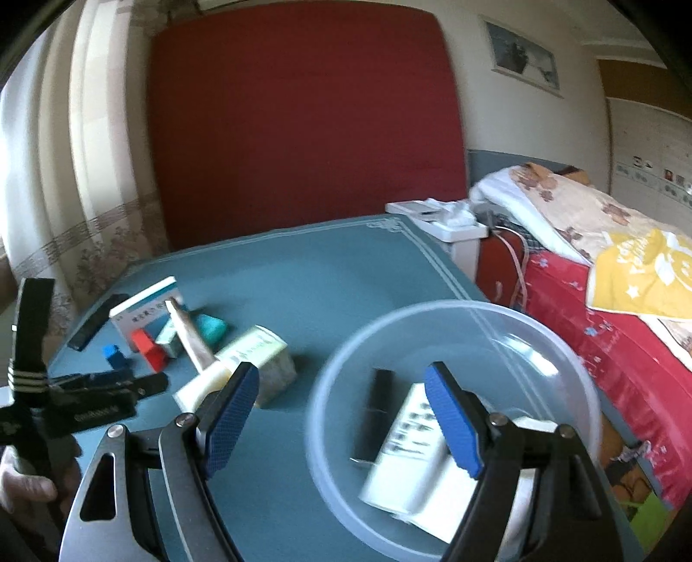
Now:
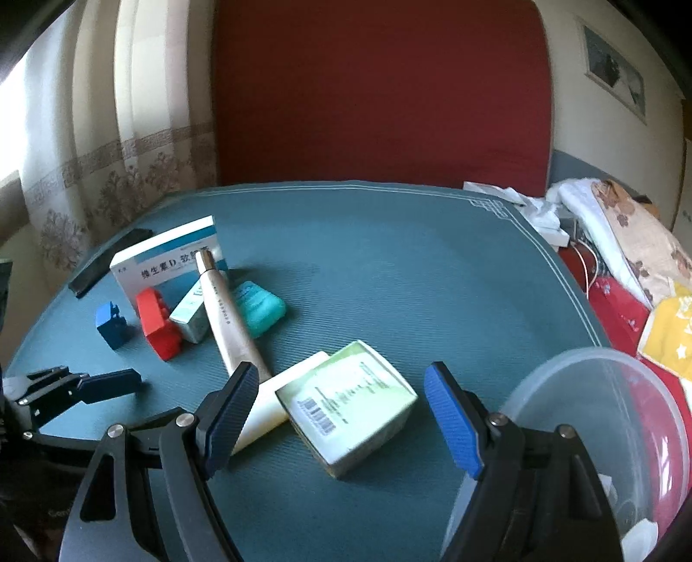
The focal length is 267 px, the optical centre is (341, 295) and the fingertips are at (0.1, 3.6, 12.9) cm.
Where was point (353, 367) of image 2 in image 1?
[253, 337]
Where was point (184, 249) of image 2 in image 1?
[158, 300]
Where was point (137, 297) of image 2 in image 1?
[132, 335]
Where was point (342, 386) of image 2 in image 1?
[247, 347]
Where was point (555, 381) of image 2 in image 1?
[390, 333]
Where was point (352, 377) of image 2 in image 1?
[253, 342]
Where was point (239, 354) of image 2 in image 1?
[201, 354]
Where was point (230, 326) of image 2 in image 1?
[194, 339]
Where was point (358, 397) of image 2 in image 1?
[255, 350]
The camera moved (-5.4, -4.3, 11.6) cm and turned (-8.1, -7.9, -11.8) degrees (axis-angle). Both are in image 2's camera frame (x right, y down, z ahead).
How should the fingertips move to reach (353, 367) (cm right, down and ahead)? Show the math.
Match in image 1: (253, 337)
Lens distortion: small
Without the rotation = (253, 337) rotated by (8.1, 7.9, 11.8) degrees = (290, 284)
Disparity in y = 284 - 367 = -83 px
Pixels from centre = 284 - 295 = -11 px
Depth = (focal length * move down - pixels from centre * move ahead) / disparity = (267 * (-4.3) - (-11) * 11.6) / (-83) = (-1148.1 - (-127.6)) / (-83) = -1020.5 / (-83) = 12.3 cm
Right of the camera = (x - centre x) * depth / focal length = (353 - 341) * 12.3 / 267 = 0.6 cm
Down from the camera = (y - centre y) * depth / focal length = (367 - 295) * 12.3 / 267 = 3.3 cm
Offset = (right, down, depth) - fingertips = (0.6, 3.3, 12.3) - (0.1, 3.6, 12.9) = (0.5, -0.3, -0.6) cm
Would closing now pinch that exact spot? yes
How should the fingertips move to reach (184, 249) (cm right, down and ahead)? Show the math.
Match in image 1: (158, 300)
Lens distortion: too large to triangulate
Depth ~ 20.5 cm
Right of the camera ~ -13.9 cm
Down from the camera ~ -4.1 cm
Offset = (right, down, depth) - fingertips = (-13.9, -4.1, 20.5) - (0.1, 3.6, 12.9) = (-14.0, -7.7, 7.6) cm
Would closing now pinch that exact spot? no
